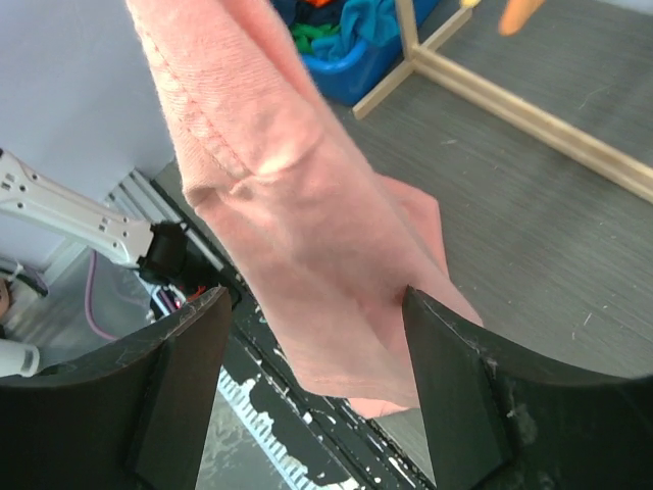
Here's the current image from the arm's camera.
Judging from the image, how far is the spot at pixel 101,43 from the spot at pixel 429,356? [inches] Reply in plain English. Taking depth into account, the spot at pixel 101,43 and the spot at pixel 429,356 are 30.0 in apart.
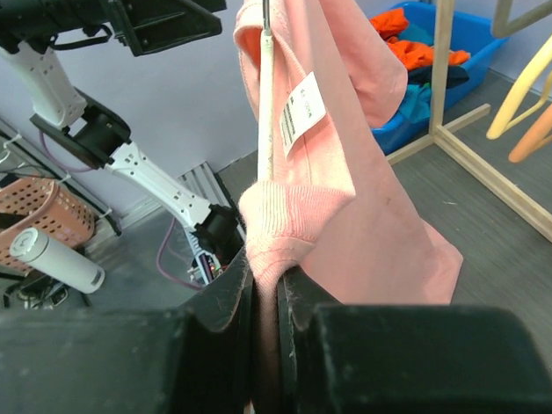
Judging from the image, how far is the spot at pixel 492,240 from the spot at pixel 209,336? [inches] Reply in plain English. Taking depth into account, the spot at pixel 492,240 and the spot at pixel 209,336 are 27.6 in apart.
